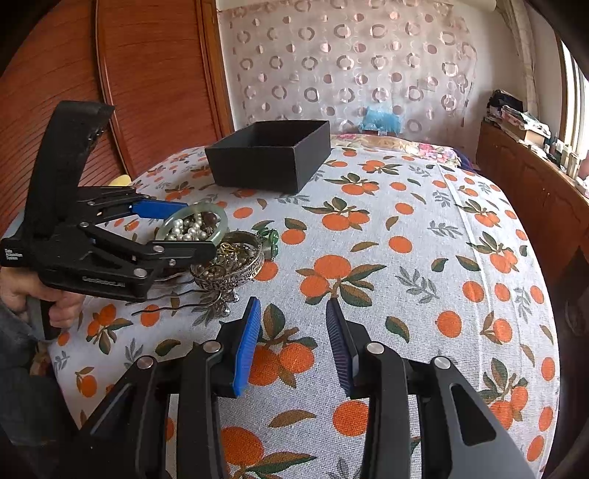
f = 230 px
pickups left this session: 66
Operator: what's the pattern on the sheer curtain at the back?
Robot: It has rows of rings and dots on it.
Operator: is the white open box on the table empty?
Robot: The open box on the table is actually black, not white.
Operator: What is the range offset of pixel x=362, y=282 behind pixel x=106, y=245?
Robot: 2 inches
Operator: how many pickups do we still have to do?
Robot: There are 66 pickups left this session.
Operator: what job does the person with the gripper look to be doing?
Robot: They seem to be picking up jewelry from the table with a hand-held gripper, possibly to put it in the box.
